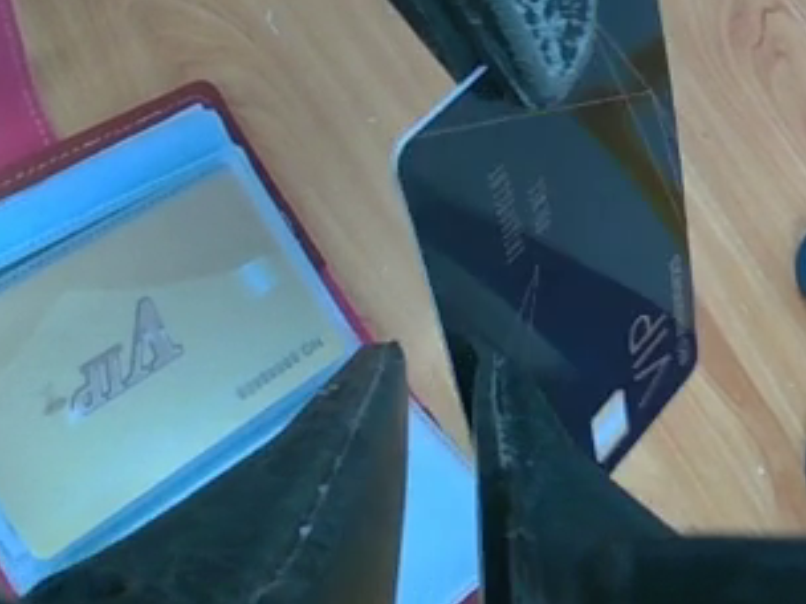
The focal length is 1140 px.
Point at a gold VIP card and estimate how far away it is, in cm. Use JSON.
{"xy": [107, 356], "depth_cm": 25.4}
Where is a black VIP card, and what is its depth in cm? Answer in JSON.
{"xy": [544, 197], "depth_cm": 13.7}
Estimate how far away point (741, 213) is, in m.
0.366
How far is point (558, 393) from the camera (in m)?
0.143
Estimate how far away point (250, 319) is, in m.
0.272
